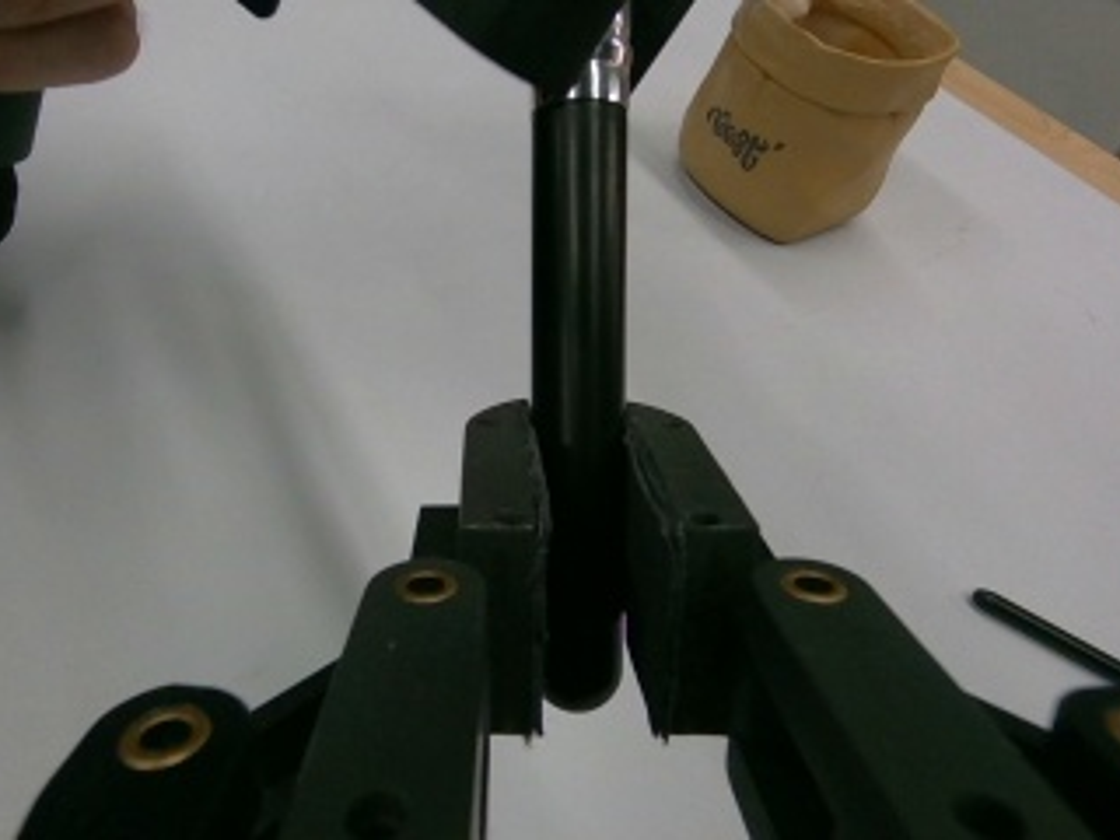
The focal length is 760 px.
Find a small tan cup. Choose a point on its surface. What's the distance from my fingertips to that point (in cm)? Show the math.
Where the fingertips would meet: pixel (566, 464), depth ~ 11.2 cm
Small tan cup: pixel (820, 85), depth ~ 26.1 cm
Forward = object depth - fingertip depth = 26.1 - 11.2 = 14.9 cm
Right of the fingertips ~ 10.0 cm
Down from the fingertips ~ -12.2 cm
Straight-line distance = sqrt(forward**2 + right**2 + down**2) = sqrt(14.9**2 + 10.0**2 + (-12.2)**2) = 21.7 cm
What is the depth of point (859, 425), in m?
0.252
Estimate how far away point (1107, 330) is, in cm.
30.1
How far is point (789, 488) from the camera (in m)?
0.232
